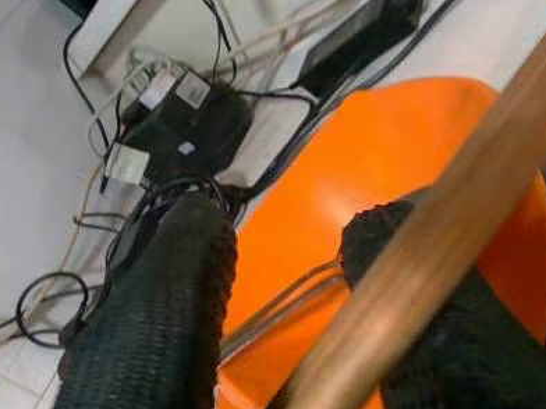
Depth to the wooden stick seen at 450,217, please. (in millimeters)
73 mm

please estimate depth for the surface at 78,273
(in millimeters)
772 mm

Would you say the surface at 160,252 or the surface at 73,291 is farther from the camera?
the surface at 73,291

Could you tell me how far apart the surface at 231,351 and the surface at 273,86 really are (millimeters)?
425 mm

